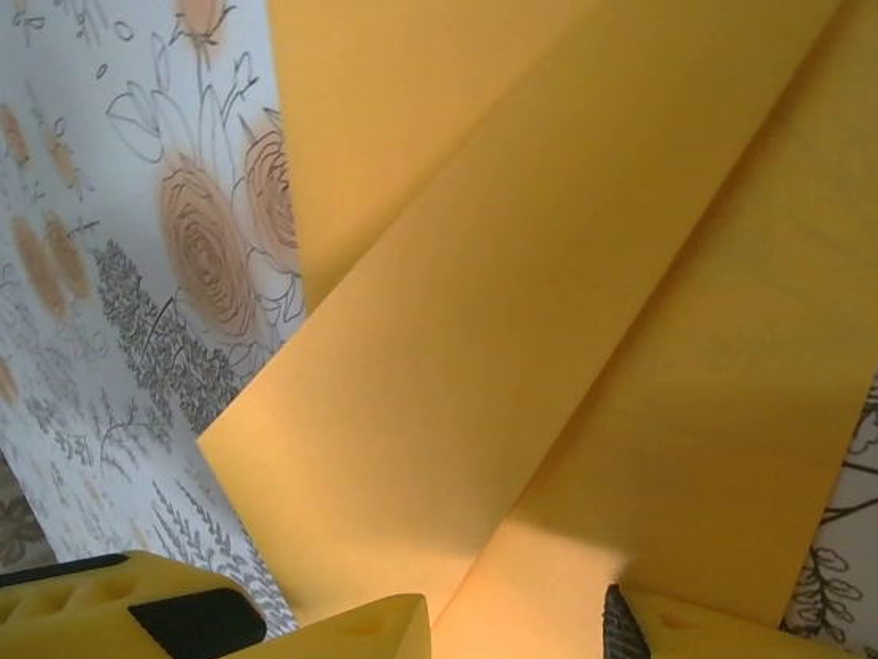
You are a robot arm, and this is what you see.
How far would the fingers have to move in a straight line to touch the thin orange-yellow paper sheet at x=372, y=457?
36 mm.

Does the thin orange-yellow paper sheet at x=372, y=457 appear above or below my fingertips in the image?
Above.

